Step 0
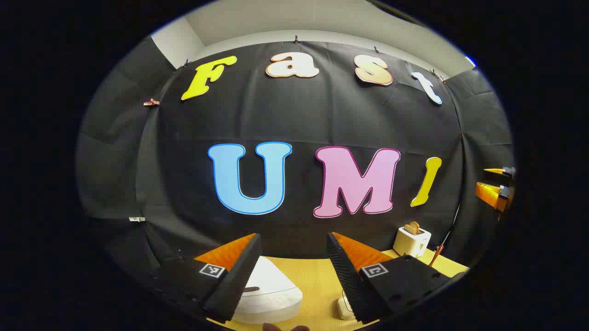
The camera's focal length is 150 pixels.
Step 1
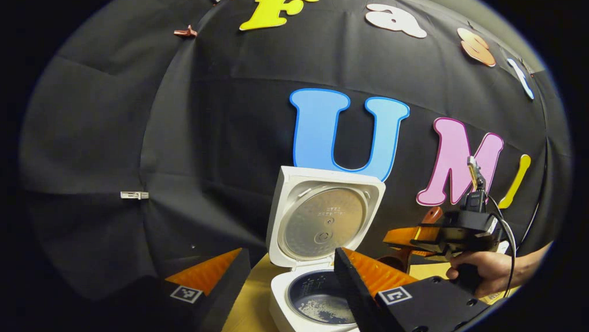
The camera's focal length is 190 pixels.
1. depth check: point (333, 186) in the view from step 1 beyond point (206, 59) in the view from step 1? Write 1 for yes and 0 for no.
0
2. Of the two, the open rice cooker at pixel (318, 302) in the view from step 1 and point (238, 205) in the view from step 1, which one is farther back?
Point (238, 205) in the view from step 1 is farther.
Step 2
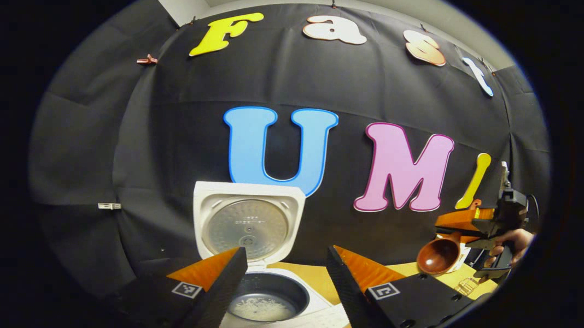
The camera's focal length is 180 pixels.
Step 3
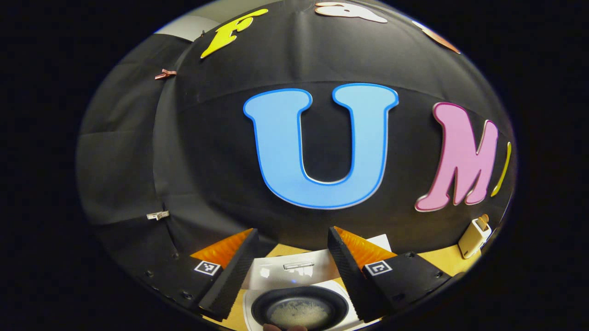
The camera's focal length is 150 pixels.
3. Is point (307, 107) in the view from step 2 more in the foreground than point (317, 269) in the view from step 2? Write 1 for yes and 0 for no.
1
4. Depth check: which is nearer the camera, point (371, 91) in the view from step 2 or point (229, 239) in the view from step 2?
The closer one is point (229, 239) in the view from step 2.
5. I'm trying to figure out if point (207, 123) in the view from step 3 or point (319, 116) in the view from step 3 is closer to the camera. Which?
Looks like point (319, 116) in the view from step 3.
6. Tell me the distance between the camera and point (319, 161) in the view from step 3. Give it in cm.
It's about 31.3 cm away.
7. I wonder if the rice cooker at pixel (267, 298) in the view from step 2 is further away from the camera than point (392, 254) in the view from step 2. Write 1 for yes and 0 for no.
0
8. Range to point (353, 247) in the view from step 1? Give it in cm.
41.3 cm or so.
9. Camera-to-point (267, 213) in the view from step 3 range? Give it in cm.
43.8 cm or so.
